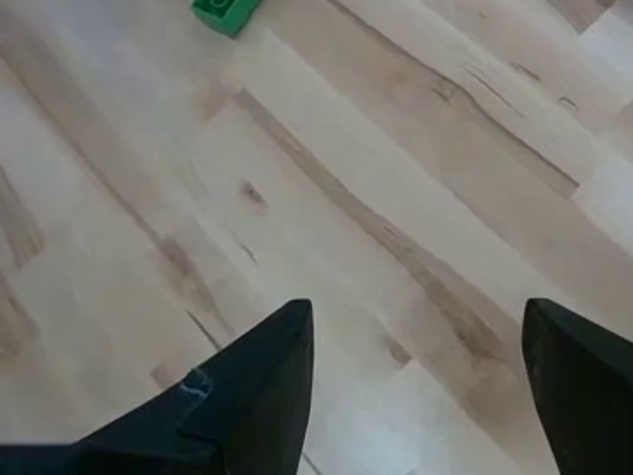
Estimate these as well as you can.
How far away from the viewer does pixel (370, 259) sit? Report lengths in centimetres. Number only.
35.4
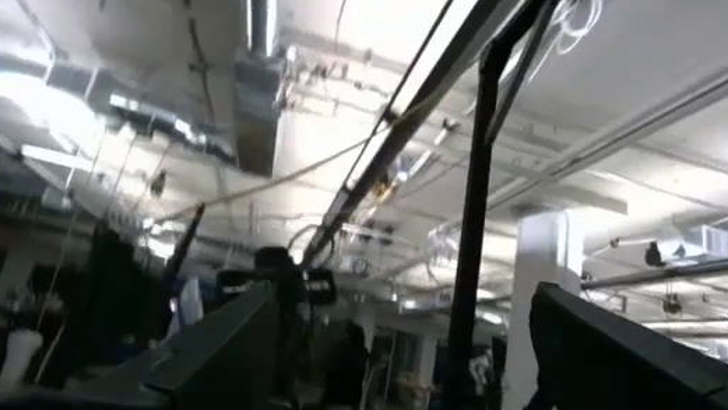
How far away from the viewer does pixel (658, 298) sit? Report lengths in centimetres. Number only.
520.4
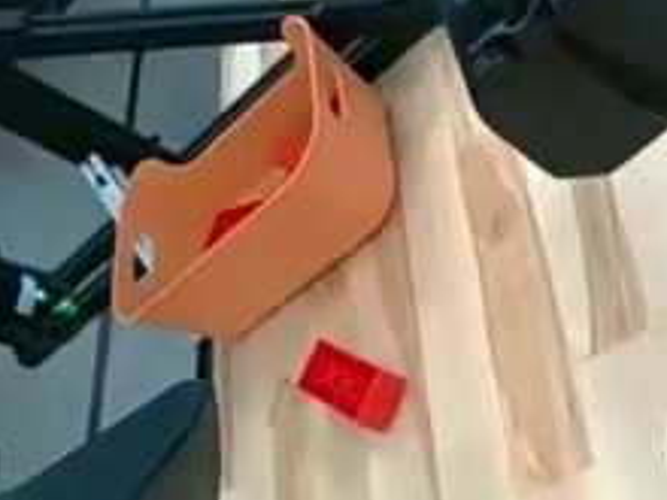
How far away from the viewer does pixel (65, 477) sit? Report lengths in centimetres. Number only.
8.0
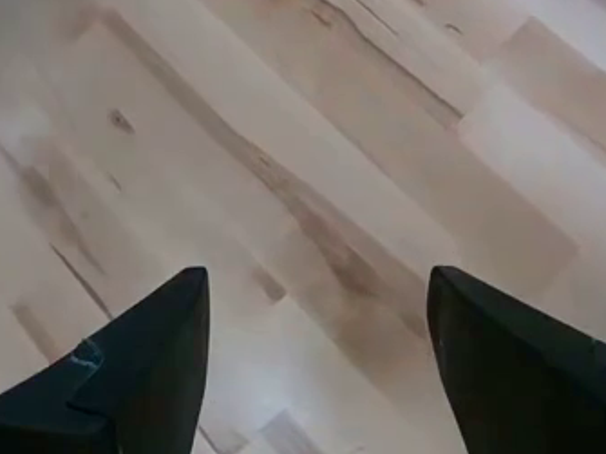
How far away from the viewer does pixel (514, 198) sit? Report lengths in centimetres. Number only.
33.3
